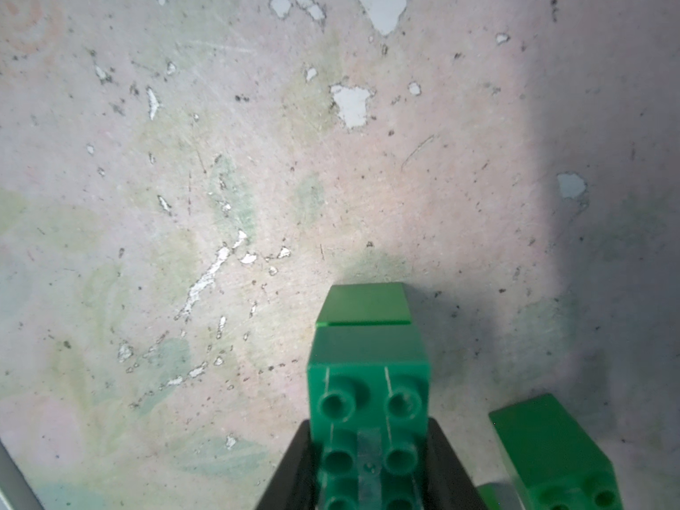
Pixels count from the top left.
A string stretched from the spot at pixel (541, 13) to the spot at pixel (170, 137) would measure 15 centimeters.
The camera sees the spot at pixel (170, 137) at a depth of 13 centimeters.
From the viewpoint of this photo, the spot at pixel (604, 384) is 13 centimeters away.
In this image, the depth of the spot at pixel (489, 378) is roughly 14 centimeters.
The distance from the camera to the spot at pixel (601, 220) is 12 centimeters.
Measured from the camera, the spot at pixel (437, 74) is 12 centimeters away.
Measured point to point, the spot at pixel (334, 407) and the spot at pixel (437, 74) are 12 centimeters apart.
